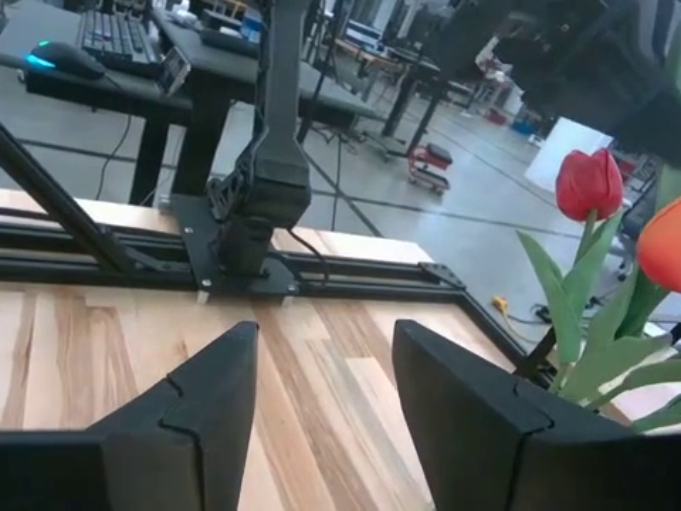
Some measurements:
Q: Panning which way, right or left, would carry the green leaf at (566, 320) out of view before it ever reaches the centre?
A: left
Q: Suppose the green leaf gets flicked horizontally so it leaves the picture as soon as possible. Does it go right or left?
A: right
